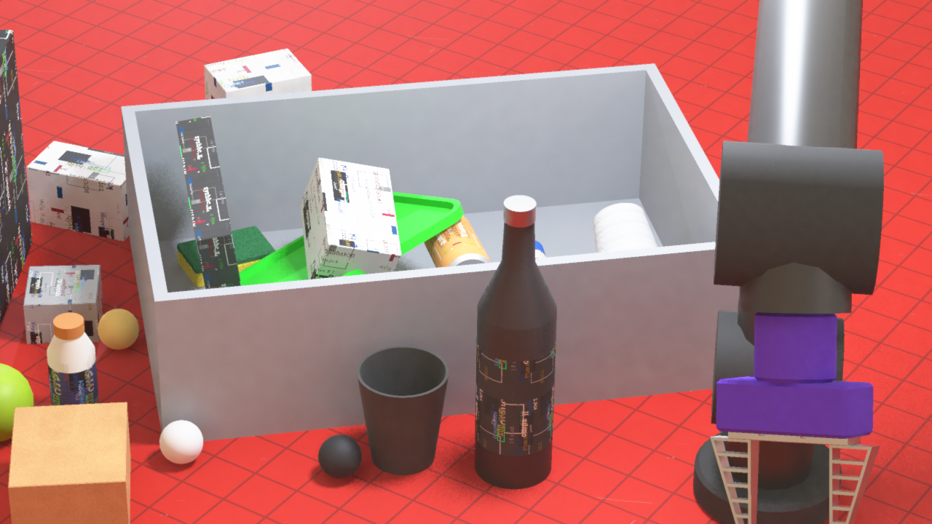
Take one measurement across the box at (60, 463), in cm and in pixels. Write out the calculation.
Physical size ≈ 11.2 cm
Opposite edges: (10, 463), (129, 463)
Size in the image = 129 − 10 = 119 px
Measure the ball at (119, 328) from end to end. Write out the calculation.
Physical size ≈ 4.2 cm
Opposite edges: (97, 328), (138, 328)
Size in the image = 138 − 97 = 41 px
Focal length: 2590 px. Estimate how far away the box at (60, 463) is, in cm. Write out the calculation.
Distance = focal length × physical size ÷ size in the image = 2590 × 11.2 ÷ 119 = 243.8 cm
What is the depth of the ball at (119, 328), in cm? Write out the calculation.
Distance = focal length × physical size ÷ size in the image = 2590 × 4.2 ÷ 41 = 265.3 cm
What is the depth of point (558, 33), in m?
3.363
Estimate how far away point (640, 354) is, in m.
2.634
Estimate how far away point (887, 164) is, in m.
3.078
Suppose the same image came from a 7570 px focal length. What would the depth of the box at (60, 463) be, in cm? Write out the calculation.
Distance = focal length × physical size ÷ size in the image = 7570 × 11.2 ÷ 119 = 712.5 cm
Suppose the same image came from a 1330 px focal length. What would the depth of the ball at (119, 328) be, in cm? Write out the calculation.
Distance = focal length × physical size ÷ size in the image = 1330 × 4.2 ÷ 41 = 136.2 cm
